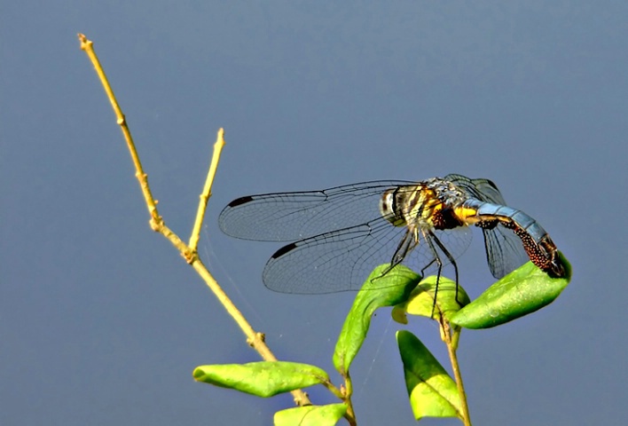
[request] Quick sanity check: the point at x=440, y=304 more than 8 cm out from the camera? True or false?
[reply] True.
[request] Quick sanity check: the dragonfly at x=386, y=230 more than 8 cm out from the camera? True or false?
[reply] True.
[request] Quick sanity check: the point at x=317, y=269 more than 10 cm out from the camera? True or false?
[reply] True.
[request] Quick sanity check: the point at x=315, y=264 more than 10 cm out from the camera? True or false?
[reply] True.
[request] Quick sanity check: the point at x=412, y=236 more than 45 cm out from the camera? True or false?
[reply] False.
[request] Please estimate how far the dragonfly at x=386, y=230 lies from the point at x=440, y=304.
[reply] Approx. 4.9 cm.
